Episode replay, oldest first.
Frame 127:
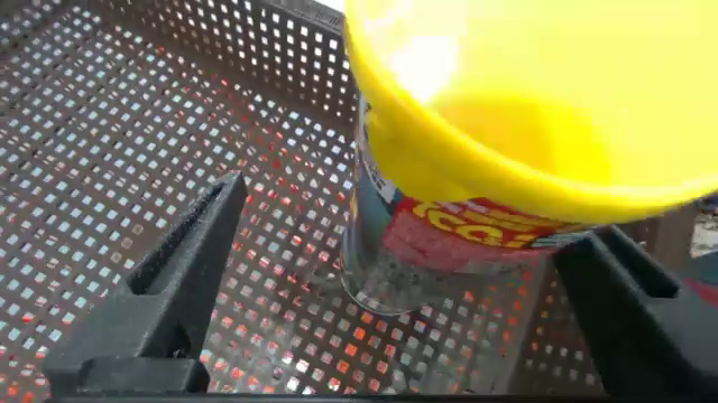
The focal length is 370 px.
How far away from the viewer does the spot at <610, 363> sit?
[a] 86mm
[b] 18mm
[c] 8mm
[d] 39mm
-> a
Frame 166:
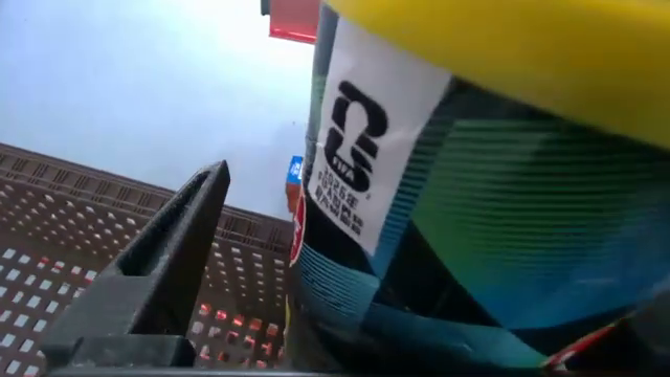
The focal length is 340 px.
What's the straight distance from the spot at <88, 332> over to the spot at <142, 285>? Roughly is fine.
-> 13mm
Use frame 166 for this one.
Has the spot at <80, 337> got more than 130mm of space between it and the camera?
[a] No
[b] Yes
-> a
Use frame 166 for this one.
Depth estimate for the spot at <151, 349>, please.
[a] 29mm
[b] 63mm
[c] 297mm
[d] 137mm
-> b
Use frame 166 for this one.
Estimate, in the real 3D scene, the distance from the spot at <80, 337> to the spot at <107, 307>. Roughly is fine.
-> 7mm
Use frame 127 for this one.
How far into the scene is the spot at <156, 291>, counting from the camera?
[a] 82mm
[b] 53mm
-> a
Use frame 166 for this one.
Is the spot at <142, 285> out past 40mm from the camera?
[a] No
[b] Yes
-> b
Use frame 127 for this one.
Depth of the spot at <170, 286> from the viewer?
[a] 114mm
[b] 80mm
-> b
